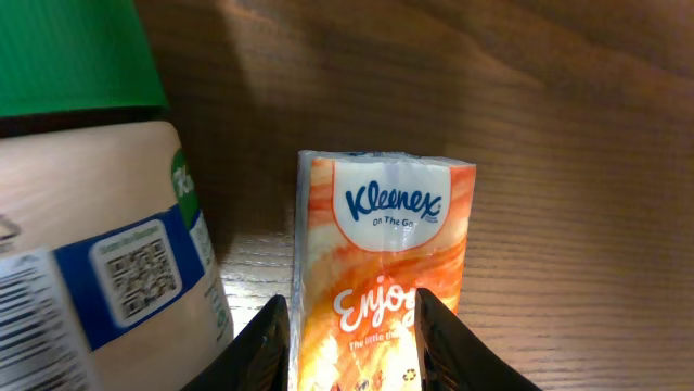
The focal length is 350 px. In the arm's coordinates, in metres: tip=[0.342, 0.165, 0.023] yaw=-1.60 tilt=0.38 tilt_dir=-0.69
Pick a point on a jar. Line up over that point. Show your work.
Jar: at (116, 316)
Spot straight below the gripper: (341, 319)
Gap right in the image ≈ -0.045 m
Gap up in the image ≈ 0.020 m
Image right, in the arm's axes = (cos(yaw), sin(yaw)) = (cos(-1.60), sin(-1.60)) = (-0.029, -1.000)
Image up, in the arm's axes = (-sin(yaw), cos(yaw)) = (1.000, -0.029)
Move = gap right · image right + gap up · image up = -0.045 · (-0.029, -1.000) + 0.020 · (1.000, -0.029) = (0.021, 0.044) m
Target = tip + move = (0.342, 0.165) + (0.021, 0.044) = (0.363, 0.209) m
Distance to move = √(0.021² + 0.044²) = 0.049 m
Lined up before moving (within 0.02 m)? 0.049 ≥ 0.02, so no
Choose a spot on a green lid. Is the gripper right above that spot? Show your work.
Green lid: at (76, 55)
Spot straight below the gripper: (341, 319)
Gap right in the image ≈ -0.049 m
Gap up in the image ≈ 0.061 m
Image right, in the arm's axes = (cos(yaw), sin(yaw)) = (cos(-1.60), sin(-1.60)) = (-0.029, -1.000)
Image up, in the arm's axes = (-sin(yaw), cos(yaw)) = (1.000, -0.029)
Move = gap right · image right + gap up · image up = -0.049 · (-0.029, -1.000) + 0.061 · (1.000, -0.029) = (0.062, 0.047) m
Target = tip + move = (0.342, 0.165) + (0.062, 0.047) = (0.404, 0.212) m
Distance to move = √(0.062² + 0.047²) = 0.078 m
Lined up (within 0.02 m)? 0.078 ≥ 0.02, so no
